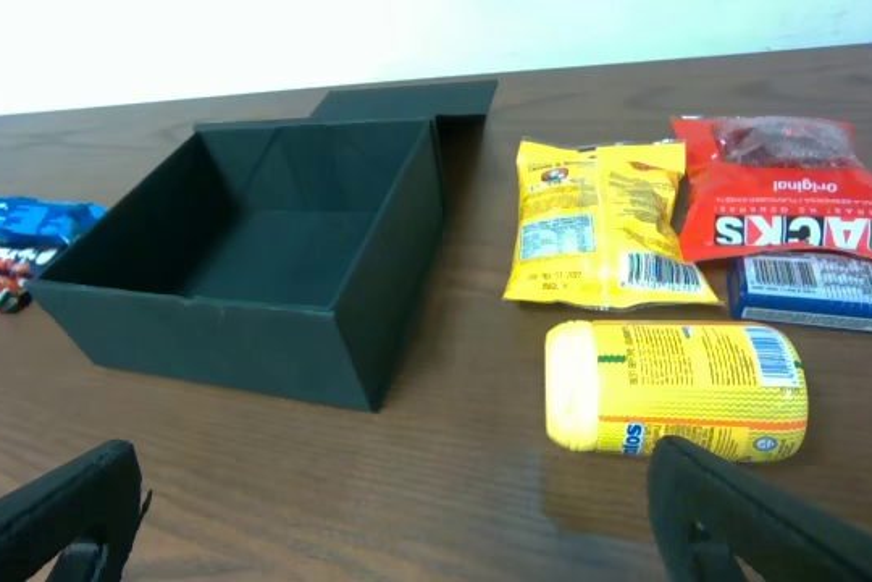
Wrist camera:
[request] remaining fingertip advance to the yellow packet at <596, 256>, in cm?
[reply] 20.1
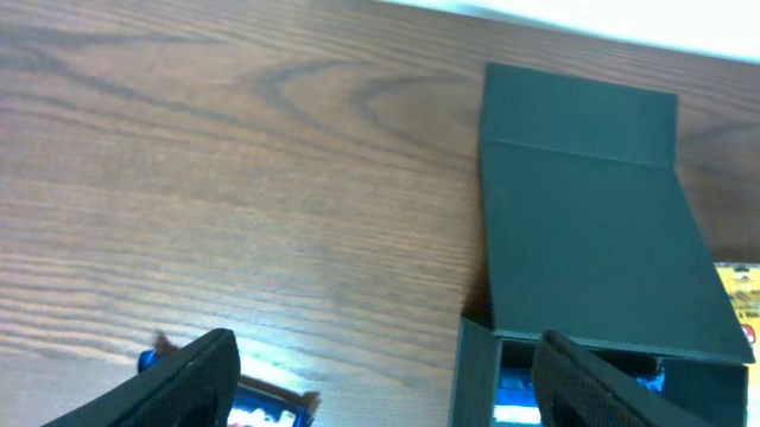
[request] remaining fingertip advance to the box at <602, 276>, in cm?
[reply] 17.6
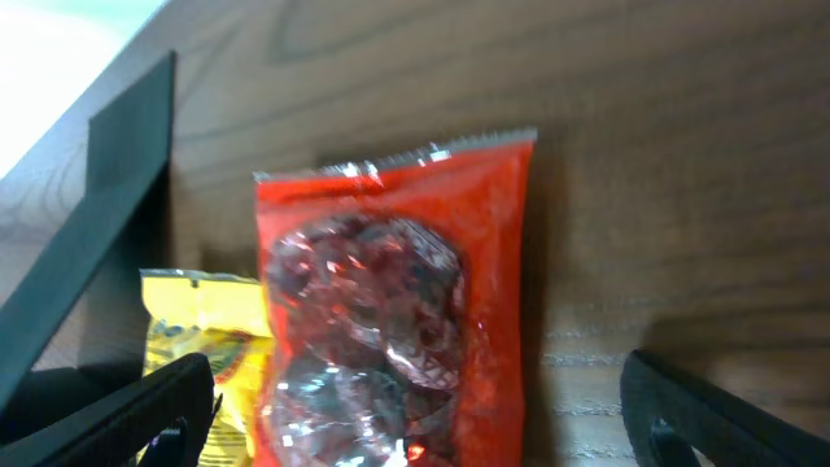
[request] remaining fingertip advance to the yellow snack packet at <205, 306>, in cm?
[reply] 8.9
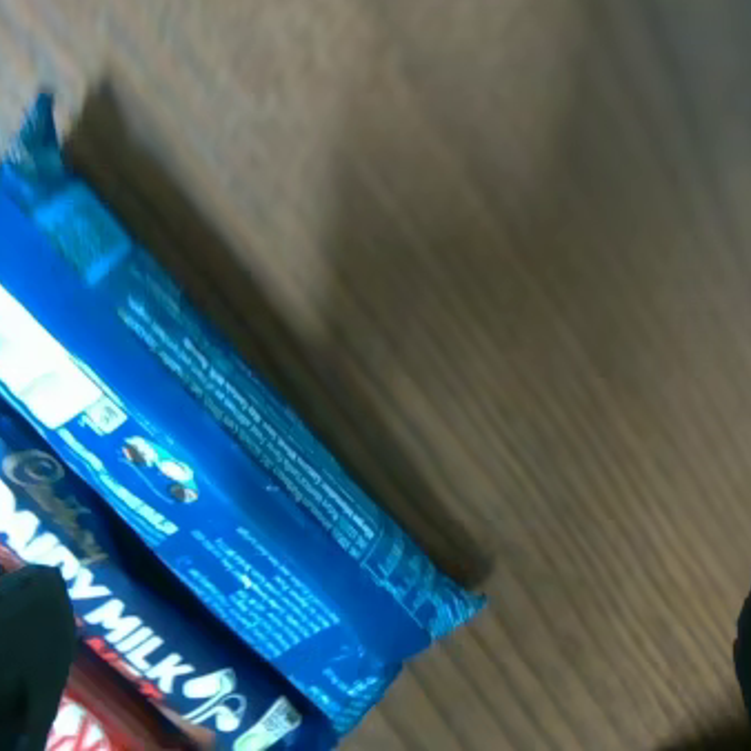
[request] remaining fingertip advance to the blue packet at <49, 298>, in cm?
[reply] 6.1
